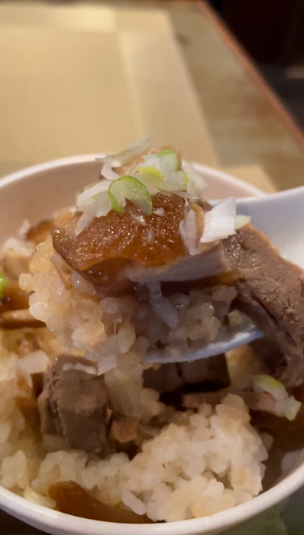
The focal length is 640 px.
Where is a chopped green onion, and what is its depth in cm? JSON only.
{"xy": [278, 395], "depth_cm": 22.0}
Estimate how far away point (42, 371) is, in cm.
22.8
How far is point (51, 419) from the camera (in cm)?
22.0
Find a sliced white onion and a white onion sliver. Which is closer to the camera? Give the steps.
Sliced white onion: at (126, 154), depth ≈ 22.9 cm
White onion sliver: at (219, 221), depth ≈ 19.6 cm
Depths: 19.6 < 22.9
Answer: white onion sliver
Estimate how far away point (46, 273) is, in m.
0.207
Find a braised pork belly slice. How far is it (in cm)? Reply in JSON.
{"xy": [140, 248], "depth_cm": 18.4}
